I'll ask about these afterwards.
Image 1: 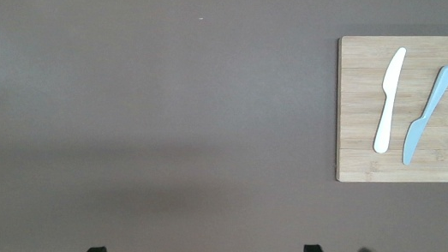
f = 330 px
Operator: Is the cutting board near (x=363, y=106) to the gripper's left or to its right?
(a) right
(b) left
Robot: (a) right
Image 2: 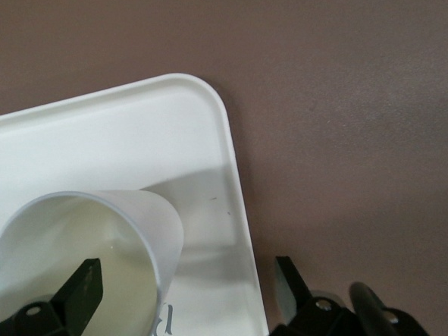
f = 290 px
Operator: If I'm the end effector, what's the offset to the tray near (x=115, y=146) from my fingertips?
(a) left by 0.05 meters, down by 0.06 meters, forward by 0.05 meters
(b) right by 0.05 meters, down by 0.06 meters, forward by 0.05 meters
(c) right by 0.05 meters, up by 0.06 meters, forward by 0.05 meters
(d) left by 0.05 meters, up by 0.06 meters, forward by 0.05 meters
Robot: (d) left by 0.05 meters, up by 0.06 meters, forward by 0.05 meters
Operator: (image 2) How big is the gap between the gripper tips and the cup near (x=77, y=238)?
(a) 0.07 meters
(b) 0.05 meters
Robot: (a) 0.07 meters
